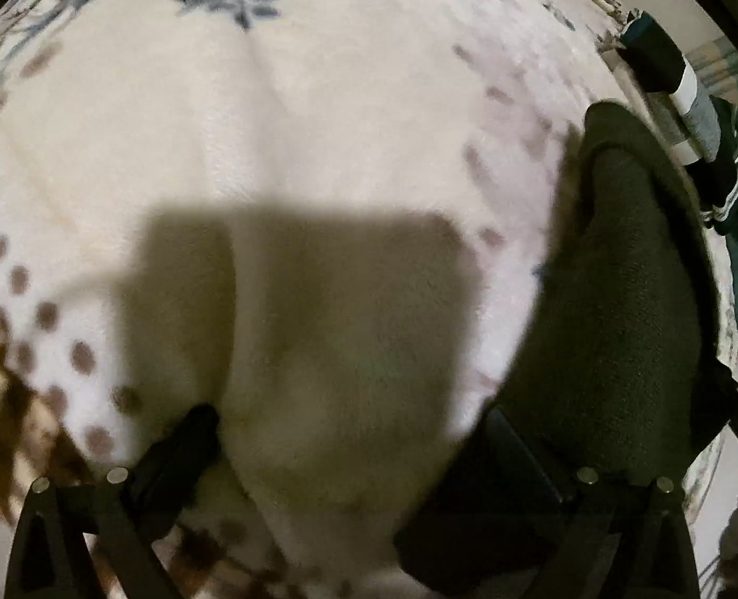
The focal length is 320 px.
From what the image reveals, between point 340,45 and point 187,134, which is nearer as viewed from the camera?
point 187,134

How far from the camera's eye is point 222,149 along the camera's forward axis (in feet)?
0.28

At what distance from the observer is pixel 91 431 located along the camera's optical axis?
0.07 metres

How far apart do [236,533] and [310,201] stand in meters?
0.11

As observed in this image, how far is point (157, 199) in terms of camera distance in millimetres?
79

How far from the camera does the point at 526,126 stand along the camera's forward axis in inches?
5.37

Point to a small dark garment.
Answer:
(612, 302)

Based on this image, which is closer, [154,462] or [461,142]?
[154,462]

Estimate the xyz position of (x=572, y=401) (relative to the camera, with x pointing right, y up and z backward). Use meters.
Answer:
(0.067, -0.032, -0.086)

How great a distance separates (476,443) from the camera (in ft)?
0.35

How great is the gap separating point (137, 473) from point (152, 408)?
0.02 meters

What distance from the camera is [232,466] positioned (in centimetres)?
8.2

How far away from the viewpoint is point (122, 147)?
0.07m

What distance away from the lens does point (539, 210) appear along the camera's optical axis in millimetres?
130

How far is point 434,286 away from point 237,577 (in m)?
0.13

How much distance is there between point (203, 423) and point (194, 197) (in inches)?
2.63

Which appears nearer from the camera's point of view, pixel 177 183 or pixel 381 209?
pixel 177 183

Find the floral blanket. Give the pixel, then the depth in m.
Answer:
[350, 129], 0.102 m

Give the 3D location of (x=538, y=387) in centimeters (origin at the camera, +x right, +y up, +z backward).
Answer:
(6.2, -3.1, -10.2)
